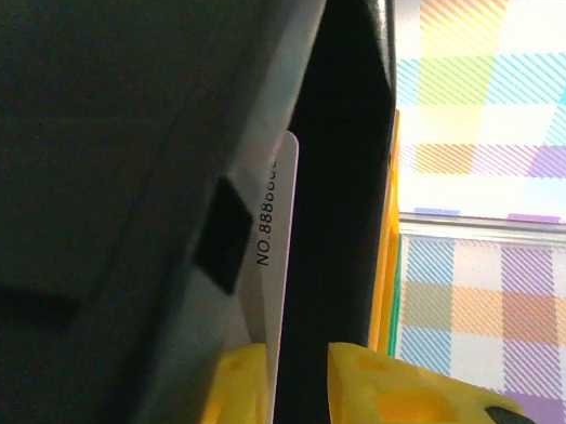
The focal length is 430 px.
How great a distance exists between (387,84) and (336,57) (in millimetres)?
21

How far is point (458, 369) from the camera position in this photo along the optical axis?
743mm

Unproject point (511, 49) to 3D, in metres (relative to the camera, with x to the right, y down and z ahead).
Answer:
(0.262, -0.187, 0.474)

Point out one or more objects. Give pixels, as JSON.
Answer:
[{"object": "thin white credit card", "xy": [280, 301]}]

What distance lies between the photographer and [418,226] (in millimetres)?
858

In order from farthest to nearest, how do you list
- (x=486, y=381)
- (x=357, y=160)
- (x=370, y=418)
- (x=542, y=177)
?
1. (x=486, y=381)
2. (x=542, y=177)
3. (x=357, y=160)
4. (x=370, y=418)

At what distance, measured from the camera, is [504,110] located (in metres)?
0.561

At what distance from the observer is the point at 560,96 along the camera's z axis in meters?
0.521

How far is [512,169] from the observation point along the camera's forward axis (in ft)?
2.198

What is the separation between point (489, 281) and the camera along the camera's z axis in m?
0.799

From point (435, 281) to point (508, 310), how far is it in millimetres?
135

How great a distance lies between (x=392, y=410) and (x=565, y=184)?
754 millimetres

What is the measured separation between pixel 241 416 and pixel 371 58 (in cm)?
12.1

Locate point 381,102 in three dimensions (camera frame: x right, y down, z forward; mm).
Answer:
(37, -41, 156)

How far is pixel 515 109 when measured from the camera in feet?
1.821

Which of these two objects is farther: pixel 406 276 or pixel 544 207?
pixel 406 276

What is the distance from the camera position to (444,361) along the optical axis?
0.754 metres

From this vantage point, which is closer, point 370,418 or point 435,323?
point 370,418
